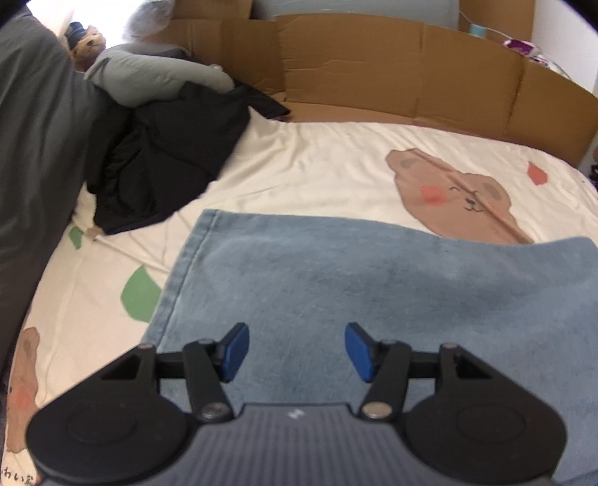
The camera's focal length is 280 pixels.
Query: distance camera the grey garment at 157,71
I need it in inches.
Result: roughly 12.1 inches
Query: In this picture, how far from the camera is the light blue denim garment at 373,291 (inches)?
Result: roughly 8.3 inches
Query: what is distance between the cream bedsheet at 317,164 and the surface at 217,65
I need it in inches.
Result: roughly 14.7 inches
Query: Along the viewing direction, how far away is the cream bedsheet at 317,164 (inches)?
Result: roughly 14.6 inches
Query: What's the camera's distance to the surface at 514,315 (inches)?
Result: roughly 7.6 inches
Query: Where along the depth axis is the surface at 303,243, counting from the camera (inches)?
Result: roughly 9.2 inches
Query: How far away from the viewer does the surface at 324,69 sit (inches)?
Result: roughly 18.9 inches
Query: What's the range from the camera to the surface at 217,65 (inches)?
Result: roughly 18.7 inches
